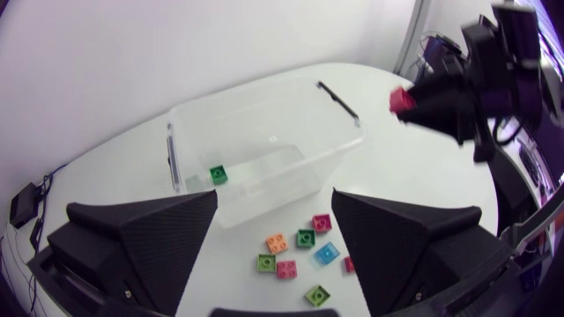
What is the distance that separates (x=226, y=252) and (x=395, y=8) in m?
1.327

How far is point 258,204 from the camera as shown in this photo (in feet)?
1.024

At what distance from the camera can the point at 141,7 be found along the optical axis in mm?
318

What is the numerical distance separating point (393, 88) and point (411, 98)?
64.4 centimetres

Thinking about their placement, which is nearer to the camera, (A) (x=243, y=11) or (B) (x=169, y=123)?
(B) (x=169, y=123)

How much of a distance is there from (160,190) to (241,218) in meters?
0.205

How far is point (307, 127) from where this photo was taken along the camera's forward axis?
44.4 cm

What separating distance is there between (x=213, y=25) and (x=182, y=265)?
1.874 ft

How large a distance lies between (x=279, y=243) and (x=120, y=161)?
18.30 inches

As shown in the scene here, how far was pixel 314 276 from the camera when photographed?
0.963 feet

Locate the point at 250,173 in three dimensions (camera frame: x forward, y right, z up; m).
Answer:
(0.434, -0.051, -0.065)

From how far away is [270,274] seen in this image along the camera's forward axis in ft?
0.974

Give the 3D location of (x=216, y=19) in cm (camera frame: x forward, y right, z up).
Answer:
(46.2, -15.9, 34.4)

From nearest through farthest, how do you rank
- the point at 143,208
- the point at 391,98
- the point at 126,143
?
the point at 143,208
the point at 391,98
the point at 126,143

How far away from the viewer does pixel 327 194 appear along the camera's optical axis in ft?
1.331

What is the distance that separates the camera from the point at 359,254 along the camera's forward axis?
0.070 meters

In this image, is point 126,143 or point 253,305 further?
point 126,143

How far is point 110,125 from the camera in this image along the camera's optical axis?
0.466m

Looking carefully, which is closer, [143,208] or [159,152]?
[143,208]

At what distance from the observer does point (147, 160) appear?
44.1cm

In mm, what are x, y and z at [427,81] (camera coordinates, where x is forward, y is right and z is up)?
(170, 176, 71)

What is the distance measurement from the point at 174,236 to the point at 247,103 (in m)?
0.315

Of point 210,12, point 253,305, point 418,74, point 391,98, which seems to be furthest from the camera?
point 418,74
